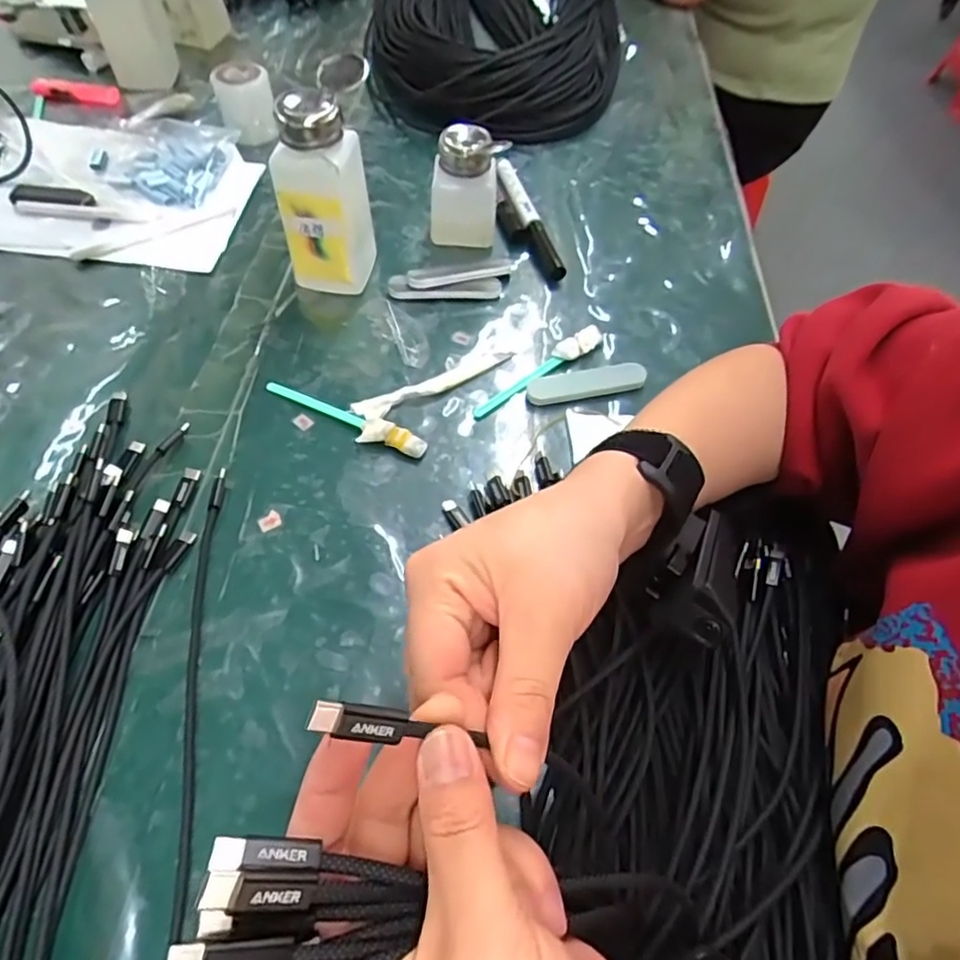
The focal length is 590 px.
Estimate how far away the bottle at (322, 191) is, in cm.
41.3
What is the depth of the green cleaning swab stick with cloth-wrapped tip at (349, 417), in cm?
38.7
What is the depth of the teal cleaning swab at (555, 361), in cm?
41.1
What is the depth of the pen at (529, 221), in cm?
49.8
